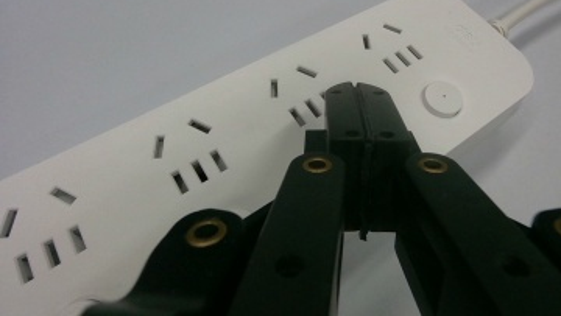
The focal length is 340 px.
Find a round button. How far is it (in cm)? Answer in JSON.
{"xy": [443, 98], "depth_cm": 12.4}
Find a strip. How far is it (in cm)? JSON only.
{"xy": [257, 136], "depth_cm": 11.0}
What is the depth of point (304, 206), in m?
0.07
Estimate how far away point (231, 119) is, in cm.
11.2
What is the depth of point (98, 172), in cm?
10.0
